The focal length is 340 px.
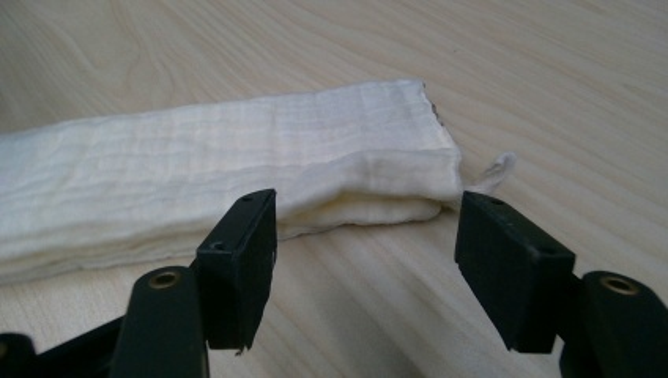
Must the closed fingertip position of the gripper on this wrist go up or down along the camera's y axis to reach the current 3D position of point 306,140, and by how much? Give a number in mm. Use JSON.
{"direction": "up", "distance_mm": 26}

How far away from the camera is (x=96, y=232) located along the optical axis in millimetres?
134

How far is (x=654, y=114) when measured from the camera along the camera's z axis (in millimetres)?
168

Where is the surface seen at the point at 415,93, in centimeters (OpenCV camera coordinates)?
(3.6, -4.2, 15.2)

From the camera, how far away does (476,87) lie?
0.18m

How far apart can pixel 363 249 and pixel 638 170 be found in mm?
130

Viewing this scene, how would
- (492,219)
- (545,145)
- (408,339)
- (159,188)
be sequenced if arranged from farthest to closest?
(545,145) → (159,188) → (408,339) → (492,219)

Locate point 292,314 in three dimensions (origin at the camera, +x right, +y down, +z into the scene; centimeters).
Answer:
(-1.5, 4.6, 12.5)

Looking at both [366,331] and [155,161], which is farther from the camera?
[155,161]

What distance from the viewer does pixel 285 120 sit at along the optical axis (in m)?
0.16

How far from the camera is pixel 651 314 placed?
5.6cm

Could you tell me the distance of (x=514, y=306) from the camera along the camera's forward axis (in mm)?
72

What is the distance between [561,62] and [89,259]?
0.25 meters

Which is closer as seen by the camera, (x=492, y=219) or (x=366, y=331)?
(x=492, y=219)

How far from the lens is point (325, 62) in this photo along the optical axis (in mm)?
194

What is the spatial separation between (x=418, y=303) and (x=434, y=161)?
0.173ft

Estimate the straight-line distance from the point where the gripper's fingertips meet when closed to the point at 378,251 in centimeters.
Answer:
3.1

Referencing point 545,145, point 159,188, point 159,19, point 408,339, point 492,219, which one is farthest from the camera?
point 159,19

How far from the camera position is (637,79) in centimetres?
18.0

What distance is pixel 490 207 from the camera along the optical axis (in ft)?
0.28

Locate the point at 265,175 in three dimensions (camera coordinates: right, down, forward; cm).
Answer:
(-2.6, -0.5, 13.3)

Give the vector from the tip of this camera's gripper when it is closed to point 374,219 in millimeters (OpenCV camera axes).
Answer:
(7, 6, 25)

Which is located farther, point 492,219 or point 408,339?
point 408,339

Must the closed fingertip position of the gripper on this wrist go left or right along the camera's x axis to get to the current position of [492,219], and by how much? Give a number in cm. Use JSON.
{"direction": "right", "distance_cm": 2.9}

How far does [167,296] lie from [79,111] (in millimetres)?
171

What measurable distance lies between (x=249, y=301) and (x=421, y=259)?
8.0cm

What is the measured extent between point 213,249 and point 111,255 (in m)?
0.10
